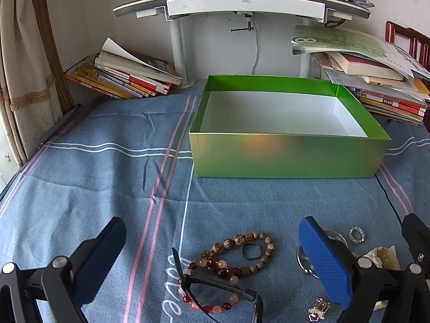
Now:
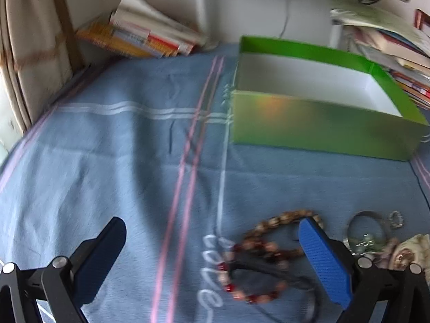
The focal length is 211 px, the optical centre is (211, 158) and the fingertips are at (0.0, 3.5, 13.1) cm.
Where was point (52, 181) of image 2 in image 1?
[46, 211]
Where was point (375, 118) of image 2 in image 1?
[336, 142]
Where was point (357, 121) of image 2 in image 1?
[318, 147]
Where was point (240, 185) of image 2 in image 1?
[201, 213]
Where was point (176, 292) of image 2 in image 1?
[143, 301]
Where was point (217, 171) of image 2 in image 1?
[181, 202]
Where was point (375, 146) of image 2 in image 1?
[337, 168]
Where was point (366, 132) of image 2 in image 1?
[327, 156]
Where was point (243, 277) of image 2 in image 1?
[199, 291]
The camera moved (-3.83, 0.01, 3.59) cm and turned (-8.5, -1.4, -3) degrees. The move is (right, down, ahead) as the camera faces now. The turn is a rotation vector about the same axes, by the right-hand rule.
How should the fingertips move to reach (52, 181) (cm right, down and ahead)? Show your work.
Same point in image 1: (46, 211)
Lens distortion: too large to triangulate
Depth ≈ 22.6 cm
Right of the camera ≈ -21.6 cm
Down from the camera ≈ 3.2 cm
From the fingertips = (right, down, depth) - fingertips = (-21.6, 3.2, 22.6) - (0.0, 3.5, 13.1) = (-21.6, -0.3, 9.5) cm
Between the fingers? no
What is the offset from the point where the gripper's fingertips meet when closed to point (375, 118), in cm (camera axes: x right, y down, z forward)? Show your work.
Same point in image 1: (336, 142)
Lens distortion: too large to triangulate
Depth ≈ 17.9 cm
Right of the camera ≈ 18.2 cm
Down from the camera ≈ -4.4 cm
From the fingertips = (right, down, depth) - fingertips = (18.2, -4.4, 17.9) - (0.0, 3.5, 13.1) = (18.2, -7.9, 4.8) cm
Between the fingers? no
